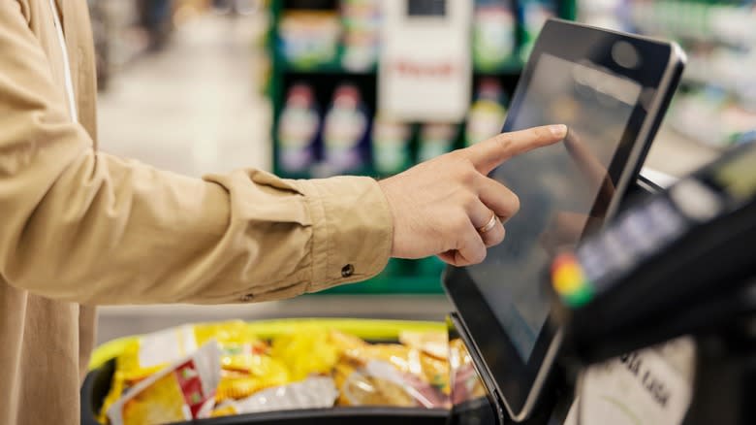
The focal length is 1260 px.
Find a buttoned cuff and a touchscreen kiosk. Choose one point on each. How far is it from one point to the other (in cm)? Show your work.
Buttoned cuff: pixel (347, 229), depth: about 119.8 cm
Touchscreen kiosk: pixel (560, 191), depth: about 121.2 cm
Offset across the image: about 20.8 cm
Depth offset = 121.2 - 119.8 = 1.4 cm
Distance = sqrt(offset across the image^2 + depth offset^2) = sqrt(20.8^2 + 1.4^2) = 20.8 cm
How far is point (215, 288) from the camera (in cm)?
118.8
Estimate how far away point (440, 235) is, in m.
1.21
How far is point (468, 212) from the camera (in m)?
1.22
